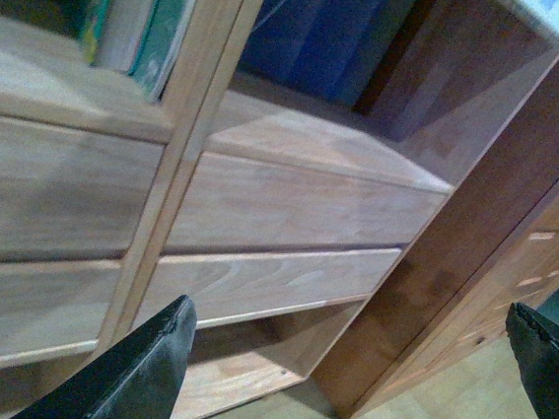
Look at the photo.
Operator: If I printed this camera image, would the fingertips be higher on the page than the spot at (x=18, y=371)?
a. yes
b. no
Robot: a.
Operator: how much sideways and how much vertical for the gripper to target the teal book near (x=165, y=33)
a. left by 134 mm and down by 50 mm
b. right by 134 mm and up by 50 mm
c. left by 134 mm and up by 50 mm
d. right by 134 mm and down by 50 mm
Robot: c.
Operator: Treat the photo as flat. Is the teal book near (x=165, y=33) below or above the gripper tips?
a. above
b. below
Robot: a.
